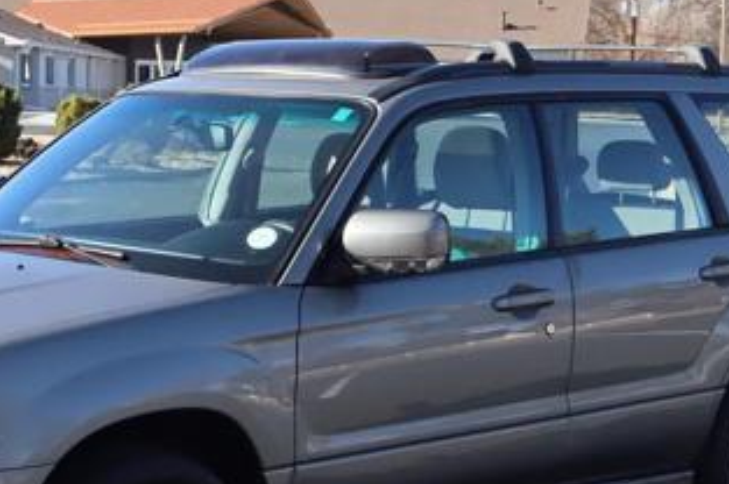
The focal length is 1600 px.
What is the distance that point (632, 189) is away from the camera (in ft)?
19.0

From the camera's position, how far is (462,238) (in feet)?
17.0

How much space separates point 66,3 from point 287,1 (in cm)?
1248

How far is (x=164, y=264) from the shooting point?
4708 millimetres

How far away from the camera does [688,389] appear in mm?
5740

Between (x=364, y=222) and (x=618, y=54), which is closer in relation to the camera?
(x=364, y=222)

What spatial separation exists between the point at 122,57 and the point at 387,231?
63.5m

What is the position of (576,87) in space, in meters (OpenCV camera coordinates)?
(0.74, -0.54, 5.71)

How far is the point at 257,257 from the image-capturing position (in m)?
4.71

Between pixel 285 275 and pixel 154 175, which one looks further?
pixel 154 175

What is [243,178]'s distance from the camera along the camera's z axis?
528 centimetres

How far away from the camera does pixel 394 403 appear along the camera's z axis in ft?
15.7

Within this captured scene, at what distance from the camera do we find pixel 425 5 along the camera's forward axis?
6661 cm

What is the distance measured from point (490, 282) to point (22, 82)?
5371 cm

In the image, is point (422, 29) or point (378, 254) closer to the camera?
point (378, 254)

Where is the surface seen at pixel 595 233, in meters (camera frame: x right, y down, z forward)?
(0.78, -0.03, 5.55)

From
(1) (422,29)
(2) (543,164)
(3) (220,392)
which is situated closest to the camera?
(3) (220,392)

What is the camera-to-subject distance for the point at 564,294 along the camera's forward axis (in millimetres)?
5301

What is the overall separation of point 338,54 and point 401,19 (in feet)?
200

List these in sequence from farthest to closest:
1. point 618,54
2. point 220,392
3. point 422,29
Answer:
point 422,29, point 618,54, point 220,392

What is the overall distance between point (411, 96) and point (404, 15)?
202 feet

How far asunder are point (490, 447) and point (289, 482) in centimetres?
79

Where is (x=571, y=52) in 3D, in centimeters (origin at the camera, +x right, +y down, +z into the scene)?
(77, -71, 611)
